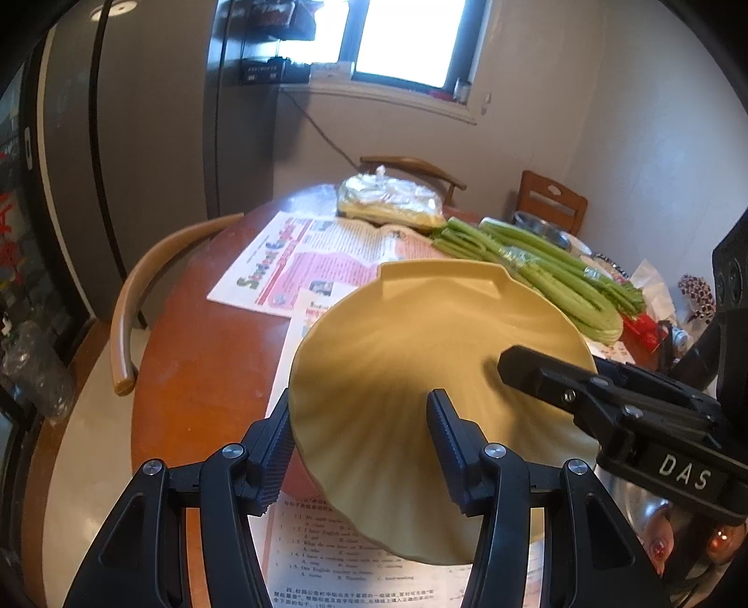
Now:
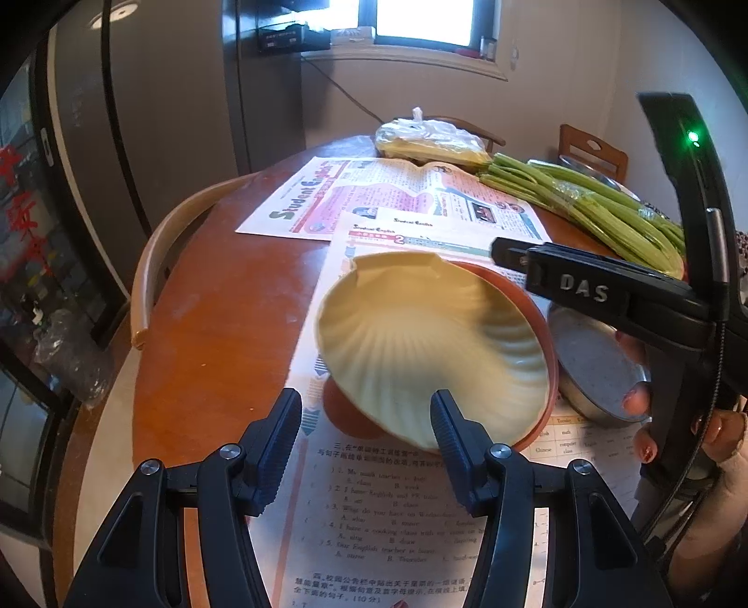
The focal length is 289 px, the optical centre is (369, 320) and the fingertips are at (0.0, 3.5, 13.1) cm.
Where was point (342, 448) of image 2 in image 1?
[301, 501]
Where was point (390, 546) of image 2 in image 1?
[339, 569]
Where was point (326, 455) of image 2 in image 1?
[290, 505]
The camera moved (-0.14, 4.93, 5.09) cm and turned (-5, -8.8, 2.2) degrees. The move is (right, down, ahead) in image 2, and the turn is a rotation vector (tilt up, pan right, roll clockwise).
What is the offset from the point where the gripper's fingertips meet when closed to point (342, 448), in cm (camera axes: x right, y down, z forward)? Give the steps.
In image 1: (301, 501)
Lens distortion: too large to triangulate
Depth ≈ 14.9 cm
Right of the camera ≈ -1.5 cm
Down from the camera ≈ 7.1 cm
From the fingertips = (right, down, depth) − fingertips = (-1.5, 7.1, 14.9) − (0.0, 3.5, 13.1) = (-1.5, 3.6, 1.8) cm
Would the fingertips close on that exact spot? no
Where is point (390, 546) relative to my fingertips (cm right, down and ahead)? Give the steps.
In image 1: (339, 569)
Lens distortion: too large to triangulate
Depth ≈ 11.4 cm
Right of the camera ≈ 1.1 cm
Down from the camera ≈ 11.6 cm
From the fingertips = (right, down, depth) − fingertips = (1.1, 11.6, 11.4) − (0.0, 3.5, 13.1) = (1.1, 8.1, -1.7) cm
Would the fingertips close on that exact spot? no
